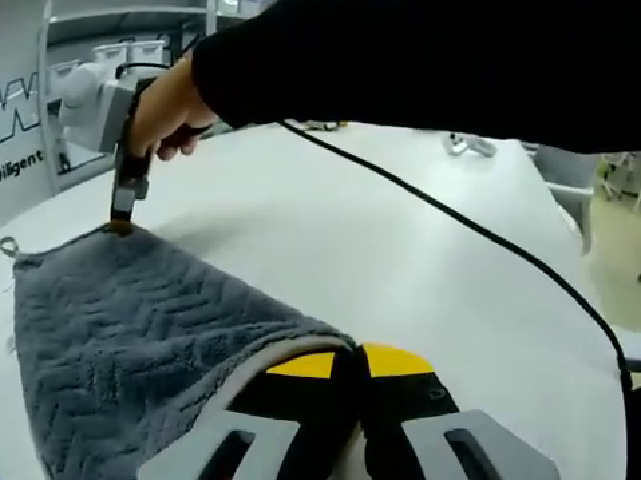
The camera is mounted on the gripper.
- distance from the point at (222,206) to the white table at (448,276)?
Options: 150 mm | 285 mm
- 285 mm
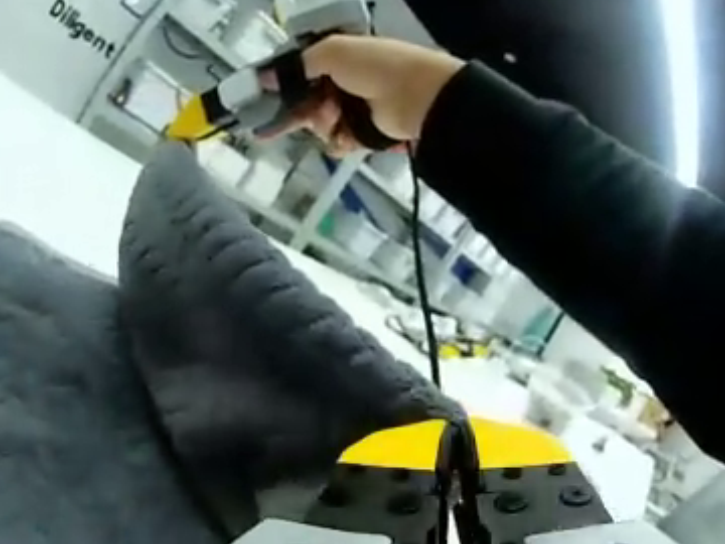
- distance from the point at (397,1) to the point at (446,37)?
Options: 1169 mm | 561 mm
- 561 mm
